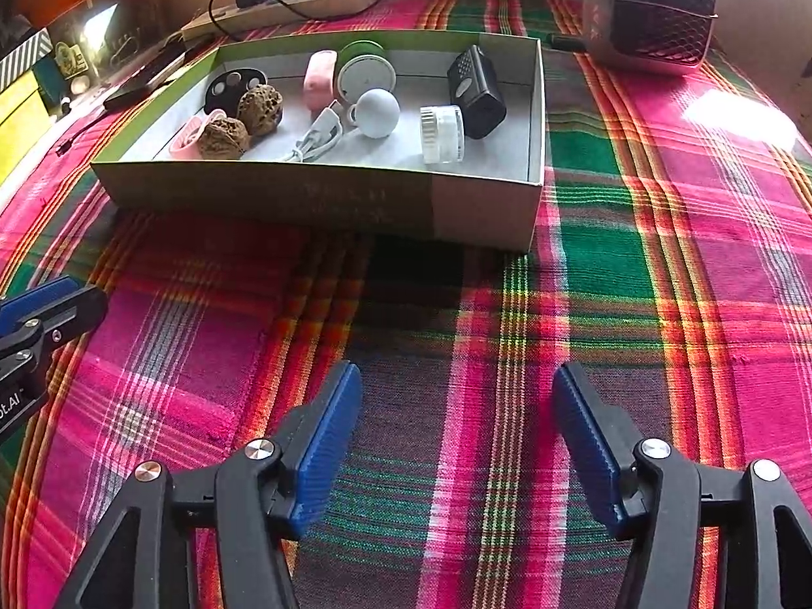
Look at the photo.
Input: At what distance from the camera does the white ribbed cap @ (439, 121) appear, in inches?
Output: Maybe 6.7 inches.
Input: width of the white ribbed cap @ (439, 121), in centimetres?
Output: It's about 1.9 centimetres across.
